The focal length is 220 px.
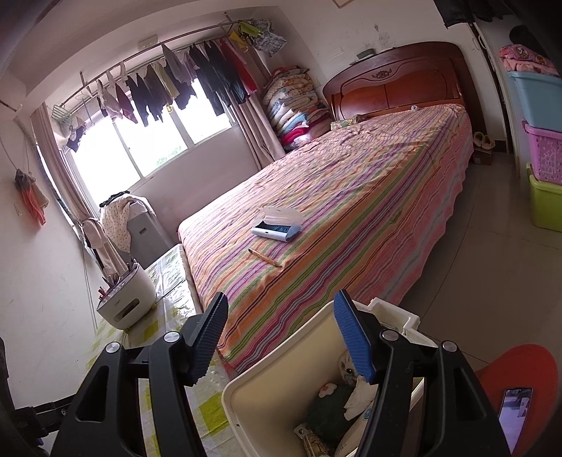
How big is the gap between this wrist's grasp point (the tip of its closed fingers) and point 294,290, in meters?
0.280

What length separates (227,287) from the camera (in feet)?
1.478

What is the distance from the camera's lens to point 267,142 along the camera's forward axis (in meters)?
2.715

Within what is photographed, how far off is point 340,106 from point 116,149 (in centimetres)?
279.7

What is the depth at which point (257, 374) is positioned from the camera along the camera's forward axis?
0.236 meters

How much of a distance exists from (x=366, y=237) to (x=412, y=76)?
180.9 centimetres

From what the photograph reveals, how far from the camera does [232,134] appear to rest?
2.720m

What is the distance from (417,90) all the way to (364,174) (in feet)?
5.002

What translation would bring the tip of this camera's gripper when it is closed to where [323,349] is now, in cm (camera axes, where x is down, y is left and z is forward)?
(12.1, -6.0, 14.7)

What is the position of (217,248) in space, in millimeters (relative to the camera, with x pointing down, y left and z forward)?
(29, 206, 679)

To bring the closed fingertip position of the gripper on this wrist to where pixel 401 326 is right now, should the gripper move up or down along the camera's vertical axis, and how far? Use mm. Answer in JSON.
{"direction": "down", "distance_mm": 62}

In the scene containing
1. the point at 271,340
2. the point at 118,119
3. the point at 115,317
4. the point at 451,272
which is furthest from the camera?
the point at 118,119

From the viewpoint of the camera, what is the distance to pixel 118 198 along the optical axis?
1745 mm

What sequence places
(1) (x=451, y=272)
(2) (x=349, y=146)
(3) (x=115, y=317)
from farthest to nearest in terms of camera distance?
(2) (x=349, y=146), (1) (x=451, y=272), (3) (x=115, y=317)

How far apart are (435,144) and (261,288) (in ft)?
2.820

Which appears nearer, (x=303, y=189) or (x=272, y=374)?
(x=272, y=374)

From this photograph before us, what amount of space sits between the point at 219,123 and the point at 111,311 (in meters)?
2.885

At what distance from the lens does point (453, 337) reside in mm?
459

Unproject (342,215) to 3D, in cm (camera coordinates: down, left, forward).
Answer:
(-5.5, -14.0, 47.7)

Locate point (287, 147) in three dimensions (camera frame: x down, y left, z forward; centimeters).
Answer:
(-124.1, -9.3, 274.3)

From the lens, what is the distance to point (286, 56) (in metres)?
2.132

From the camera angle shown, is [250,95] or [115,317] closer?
[115,317]

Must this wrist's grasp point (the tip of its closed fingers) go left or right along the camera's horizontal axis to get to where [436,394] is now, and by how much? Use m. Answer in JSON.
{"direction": "right", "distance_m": 0.052}

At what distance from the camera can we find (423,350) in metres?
0.066

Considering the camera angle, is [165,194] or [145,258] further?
[165,194]

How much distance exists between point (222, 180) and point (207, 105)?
1135 millimetres

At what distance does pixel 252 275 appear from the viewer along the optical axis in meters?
0.432
